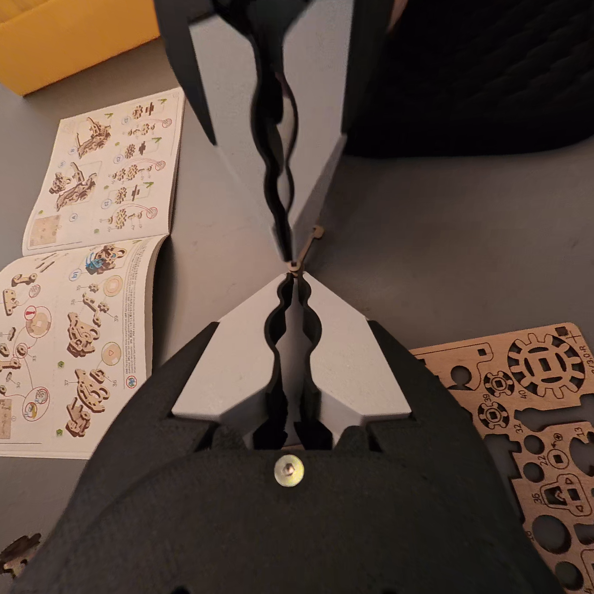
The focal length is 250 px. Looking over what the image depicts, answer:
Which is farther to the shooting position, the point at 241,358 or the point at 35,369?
the point at 35,369

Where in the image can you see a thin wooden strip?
(311,241)

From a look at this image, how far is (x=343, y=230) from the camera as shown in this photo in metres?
0.162

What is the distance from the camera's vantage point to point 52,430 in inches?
6.41

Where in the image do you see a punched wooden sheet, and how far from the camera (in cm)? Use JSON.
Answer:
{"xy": [520, 418], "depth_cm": 11.8}

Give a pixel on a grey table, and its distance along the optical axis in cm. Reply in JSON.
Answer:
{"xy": [450, 241], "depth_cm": 14.7}

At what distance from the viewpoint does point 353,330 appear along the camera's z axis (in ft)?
0.299

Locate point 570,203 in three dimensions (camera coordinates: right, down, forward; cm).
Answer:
(15.2, -5.2, 13.8)

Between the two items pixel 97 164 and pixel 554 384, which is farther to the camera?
pixel 97 164

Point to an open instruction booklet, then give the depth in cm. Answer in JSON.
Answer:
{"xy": [96, 257], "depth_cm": 18.3}

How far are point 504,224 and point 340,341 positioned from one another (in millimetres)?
131

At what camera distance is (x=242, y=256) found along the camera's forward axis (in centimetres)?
17.3

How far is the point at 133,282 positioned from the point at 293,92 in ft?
0.473

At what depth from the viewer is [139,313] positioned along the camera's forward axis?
0.160m

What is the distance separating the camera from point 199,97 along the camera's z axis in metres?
0.107

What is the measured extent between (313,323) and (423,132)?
0.141 meters

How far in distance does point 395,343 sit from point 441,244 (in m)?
0.094

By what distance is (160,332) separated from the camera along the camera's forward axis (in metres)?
0.170

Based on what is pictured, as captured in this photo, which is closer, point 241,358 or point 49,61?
point 241,358

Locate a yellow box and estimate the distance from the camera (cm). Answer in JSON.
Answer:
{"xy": [64, 41], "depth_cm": 24.6}

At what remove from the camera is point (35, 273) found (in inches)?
7.39

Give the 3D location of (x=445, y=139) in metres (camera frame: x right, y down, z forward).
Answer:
(0.091, -0.096, 0.152)
